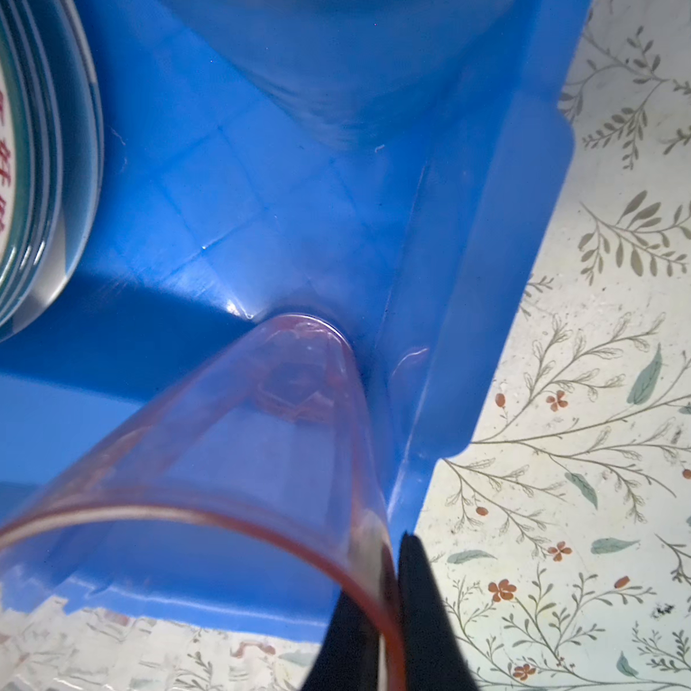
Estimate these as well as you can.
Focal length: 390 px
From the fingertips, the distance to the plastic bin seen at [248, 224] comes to 14.5cm.
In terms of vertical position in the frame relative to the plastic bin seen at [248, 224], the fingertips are further down.
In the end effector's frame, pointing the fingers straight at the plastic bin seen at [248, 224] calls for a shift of 6.4cm to the left and 5.0cm up.
